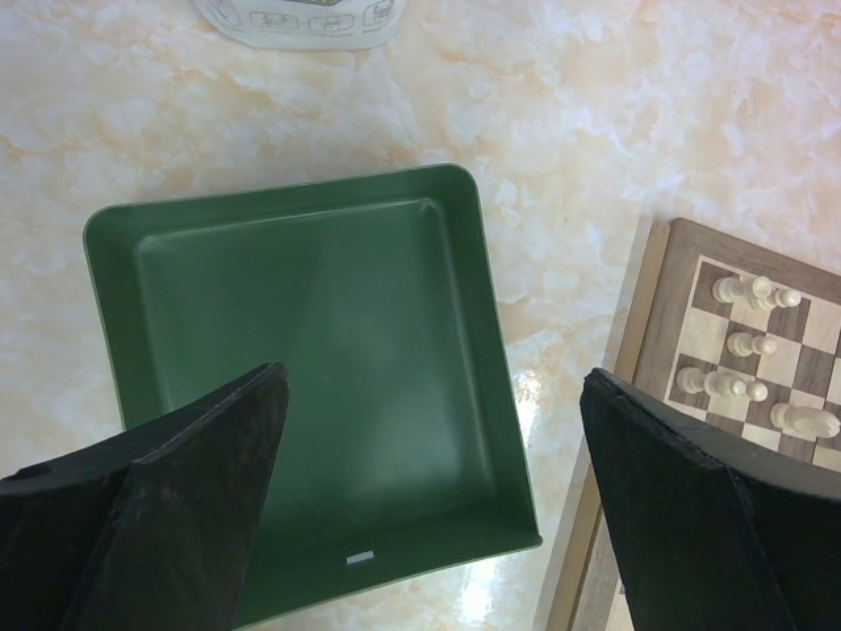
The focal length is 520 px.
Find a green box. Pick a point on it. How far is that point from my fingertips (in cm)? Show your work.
Where the fingertips would meet: at (430, 382), depth ≈ 14.9 cm
Green box: at (316, 329), depth ≈ 29.6 cm
Forward = object depth - fingertip depth = 29.6 - 14.9 = 14.7 cm
Right of the fingertips ≈ -6.5 cm
Down from the fingertips ≈ -1.2 cm
Total distance = √(forward² + right² + down²) = √(14.7² + (-6.5)² + (-1.2)²) = 16.1 cm
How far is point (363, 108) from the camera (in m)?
0.305
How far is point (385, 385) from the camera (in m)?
0.304
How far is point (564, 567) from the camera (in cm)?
32.7
